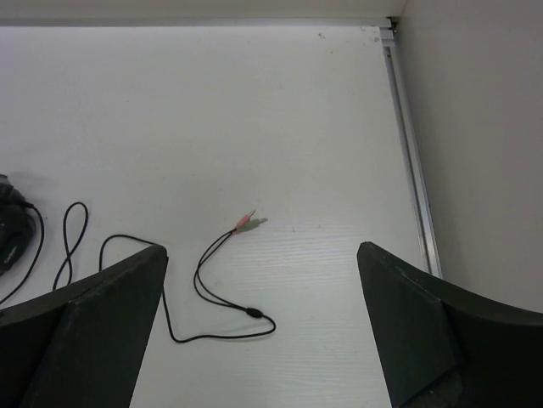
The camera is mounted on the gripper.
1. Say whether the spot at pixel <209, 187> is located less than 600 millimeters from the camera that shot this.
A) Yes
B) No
A
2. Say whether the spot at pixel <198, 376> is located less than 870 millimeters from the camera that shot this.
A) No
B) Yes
B
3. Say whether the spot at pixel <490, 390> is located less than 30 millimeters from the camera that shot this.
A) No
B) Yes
A
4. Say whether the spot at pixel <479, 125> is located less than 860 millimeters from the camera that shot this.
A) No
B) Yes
B
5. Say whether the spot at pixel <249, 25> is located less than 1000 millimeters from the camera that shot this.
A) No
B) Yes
B
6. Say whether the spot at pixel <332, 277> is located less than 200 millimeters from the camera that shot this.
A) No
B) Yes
A
